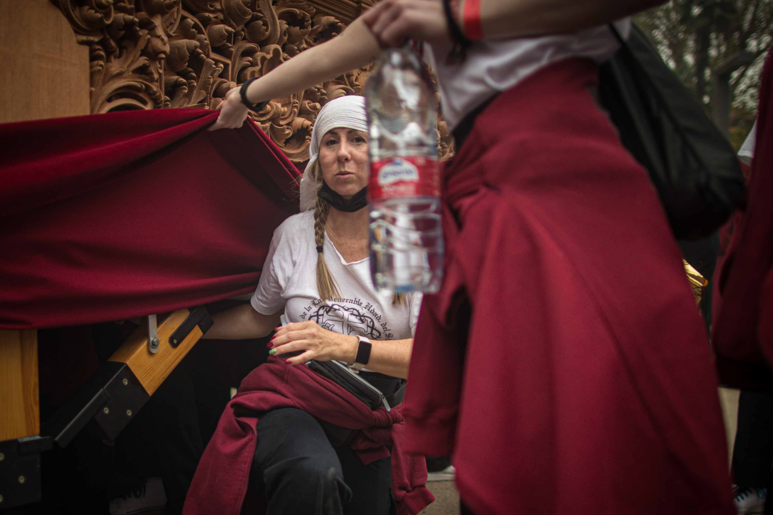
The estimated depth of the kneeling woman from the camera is 1612 mm.
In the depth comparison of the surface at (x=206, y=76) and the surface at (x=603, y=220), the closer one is the surface at (x=603, y=220).
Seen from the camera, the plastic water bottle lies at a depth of 897 mm.
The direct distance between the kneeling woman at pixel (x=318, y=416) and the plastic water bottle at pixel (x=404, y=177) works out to 800 mm.
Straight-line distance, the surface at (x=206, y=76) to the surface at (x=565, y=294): 1256 mm.
